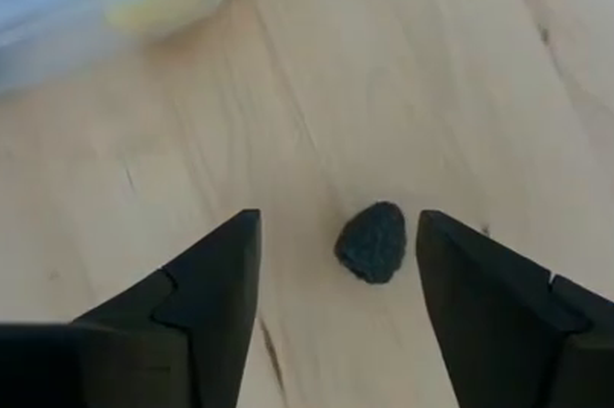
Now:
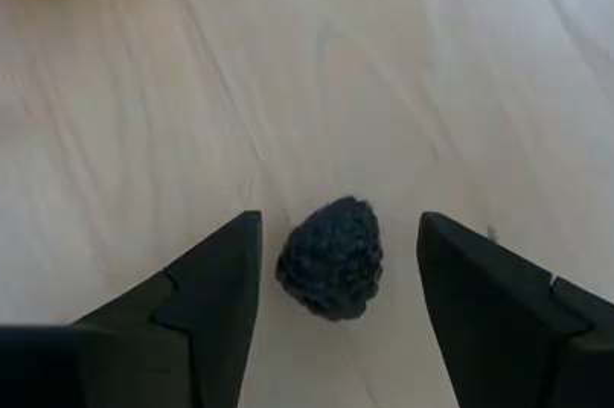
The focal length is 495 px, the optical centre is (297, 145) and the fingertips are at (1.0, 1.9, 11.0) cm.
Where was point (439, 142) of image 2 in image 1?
[454, 159]
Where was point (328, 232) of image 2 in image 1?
[371, 225]
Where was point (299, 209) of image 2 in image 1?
[351, 208]
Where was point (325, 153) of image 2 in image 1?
[371, 166]
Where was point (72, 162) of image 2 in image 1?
[196, 164]
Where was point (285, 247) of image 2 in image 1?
[341, 234]
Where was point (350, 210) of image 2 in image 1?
[384, 211]
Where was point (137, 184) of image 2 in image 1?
[240, 183]
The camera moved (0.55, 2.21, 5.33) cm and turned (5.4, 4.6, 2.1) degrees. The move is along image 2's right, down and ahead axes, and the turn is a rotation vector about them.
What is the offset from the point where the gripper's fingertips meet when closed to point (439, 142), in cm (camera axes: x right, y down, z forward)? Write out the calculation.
In image 1: (454, 159)
Lens distortion: small
With the camera's turn undone = (454, 159) rotated by (-5.4, -4.6, -2.1) degrees = (413, 200)
Shift in y = 200 − 142 = 58 px
Pixels from centre = 200 − 145 = 55 px
Depth = (focal length × move down − pixels from centre × move ahead) / shift = (495 × 2.21 − 55 × 5.33) / 58 = (1093.95 − 293.15) / 58 = 800.8 / 58 = 13.8 cm
Right of the camera = (x − centre x) × depth / focal length = (439 − 297) × 13.8 / 495 = 4.0 cm
Down from the camera = (y − centre y) × depth / focal length = (142 − 145) × 13.8 / 495 = -0.1 cm
Offset = (right, down, depth) − fingertips = (4.0, -0.1, 13.8) − (1.0, 1.9, 11.0) = (3.0, -2.0, 2.8) cm
Would the fingertips close on that exact spot? no
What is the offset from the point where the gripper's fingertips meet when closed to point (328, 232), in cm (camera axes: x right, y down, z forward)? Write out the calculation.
In image 1: (371, 225)
Lens distortion: small
With the camera's turn undone = (371, 225) rotated by (-5.4, -4.6, -2.1) degrees = (336, 271)
Shift in y = 271 − 232 = 39 px
Pixels from centre = 271 − 145 = 126 px
Depth = (focal length × move down − pixels from centre × move ahead) / shift = (495 × 2.21 − 126 × 5.33) / 39 = (1093.95 − 671.58) / 39 = 422.37 / 39 = 10.8 cm
Right of the camera = (x − centre x) × depth / focal length = (328 − 297) × 10.8 / 495 = 0.7 cm
Down from the camera = (y − centre y) × depth / focal length = (232 − 145) × 10.8 / 495 = 1.9 cm
Offset = (right, down, depth) − fingertips = (0.7, 1.9, 10.8) − (1.0, 1.9, 11.0) = (-0.3, 0.0, -0.2) cm
Would the fingertips close on that exact spot? yes
